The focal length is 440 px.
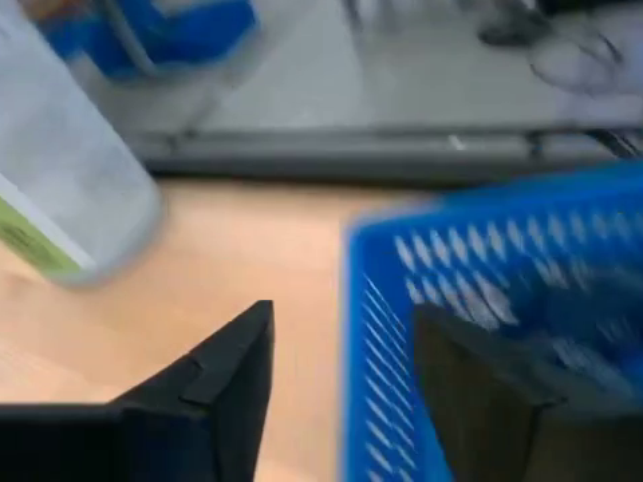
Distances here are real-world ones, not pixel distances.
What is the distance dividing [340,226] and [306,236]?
2.4 cm

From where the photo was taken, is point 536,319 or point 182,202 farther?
point 182,202

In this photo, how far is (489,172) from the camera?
25.2 cm

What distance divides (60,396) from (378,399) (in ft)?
0.735

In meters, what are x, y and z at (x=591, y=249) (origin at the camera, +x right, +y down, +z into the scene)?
(0.107, 0.003, 0.177)

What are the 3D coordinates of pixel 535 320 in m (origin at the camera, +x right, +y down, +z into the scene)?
(0.087, 0.033, 0.182)

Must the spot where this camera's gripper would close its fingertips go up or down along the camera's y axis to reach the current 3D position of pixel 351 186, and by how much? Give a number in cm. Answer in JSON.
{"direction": "up", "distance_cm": 5.8}

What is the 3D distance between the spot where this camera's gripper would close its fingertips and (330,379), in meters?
0.115

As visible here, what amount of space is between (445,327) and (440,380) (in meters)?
0.011

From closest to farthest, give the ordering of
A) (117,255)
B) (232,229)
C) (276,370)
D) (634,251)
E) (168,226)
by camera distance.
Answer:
(634,251) → (276,370) → (117,255) → (232,229) → (168,226)

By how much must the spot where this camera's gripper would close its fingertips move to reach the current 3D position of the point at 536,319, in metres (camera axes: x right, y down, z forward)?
(0.083, 0.013, 0.072)

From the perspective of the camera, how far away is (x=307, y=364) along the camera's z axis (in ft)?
0.733

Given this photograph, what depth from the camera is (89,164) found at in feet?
0.834

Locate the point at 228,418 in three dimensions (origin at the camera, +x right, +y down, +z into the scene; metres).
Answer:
(-0.014, 0.027, 0.064)

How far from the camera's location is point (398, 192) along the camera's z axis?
28.8 centimetres

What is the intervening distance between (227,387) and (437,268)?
140 mm

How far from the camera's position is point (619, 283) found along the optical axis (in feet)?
0.572

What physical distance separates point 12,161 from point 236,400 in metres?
0.235

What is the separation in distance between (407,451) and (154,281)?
225 mm

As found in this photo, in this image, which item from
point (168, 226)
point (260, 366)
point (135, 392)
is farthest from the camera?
point (168, 226)

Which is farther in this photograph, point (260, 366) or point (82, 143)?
point (82, 143)

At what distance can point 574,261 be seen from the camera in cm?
18.1

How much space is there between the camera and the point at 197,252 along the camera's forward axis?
1.055ft

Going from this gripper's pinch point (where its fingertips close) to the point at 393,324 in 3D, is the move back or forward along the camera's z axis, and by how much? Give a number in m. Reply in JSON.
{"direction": "forward", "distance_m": 0.071}

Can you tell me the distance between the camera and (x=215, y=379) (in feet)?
0.212

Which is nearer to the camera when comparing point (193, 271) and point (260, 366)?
point (260, 366)

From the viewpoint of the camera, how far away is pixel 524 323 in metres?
0.183
